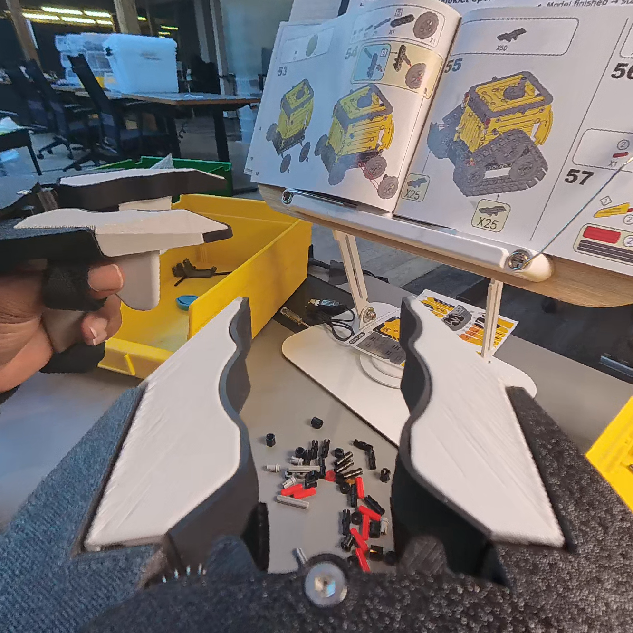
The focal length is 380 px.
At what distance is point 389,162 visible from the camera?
262 millimetres

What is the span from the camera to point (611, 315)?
177.3 centimetres

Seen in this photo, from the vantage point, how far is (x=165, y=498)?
0.066 meters

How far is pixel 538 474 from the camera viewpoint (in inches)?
2.67

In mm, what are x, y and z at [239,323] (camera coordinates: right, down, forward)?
(-23, 3, 120)

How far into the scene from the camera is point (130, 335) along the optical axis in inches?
17.36

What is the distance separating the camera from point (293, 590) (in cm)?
4.9

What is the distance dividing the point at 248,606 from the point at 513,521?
0.043 m

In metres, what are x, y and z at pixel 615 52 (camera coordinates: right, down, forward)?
(0.155, -0.134, 0.199)

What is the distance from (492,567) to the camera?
0.058 m

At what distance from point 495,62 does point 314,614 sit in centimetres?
28.7

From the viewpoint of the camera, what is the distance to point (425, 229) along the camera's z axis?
0.810 ft

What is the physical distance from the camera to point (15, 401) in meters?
0.357

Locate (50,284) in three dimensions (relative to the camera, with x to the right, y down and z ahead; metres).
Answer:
(-0.139, -0.016, 0.208)
